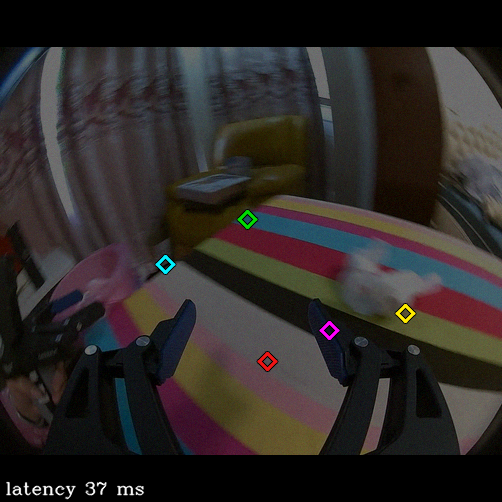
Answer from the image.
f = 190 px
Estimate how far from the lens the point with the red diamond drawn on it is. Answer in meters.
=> 0.175 meters
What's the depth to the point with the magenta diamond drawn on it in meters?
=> 0.081 meters
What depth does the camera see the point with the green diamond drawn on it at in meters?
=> 0.444 meters
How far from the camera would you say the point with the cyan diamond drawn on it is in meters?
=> 1.397 meters
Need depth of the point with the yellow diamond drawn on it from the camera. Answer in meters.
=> 0.175 meters
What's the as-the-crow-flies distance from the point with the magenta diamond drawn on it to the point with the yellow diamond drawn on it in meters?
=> 0.180 meters
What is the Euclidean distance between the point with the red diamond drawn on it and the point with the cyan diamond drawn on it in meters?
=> 1.405 meters
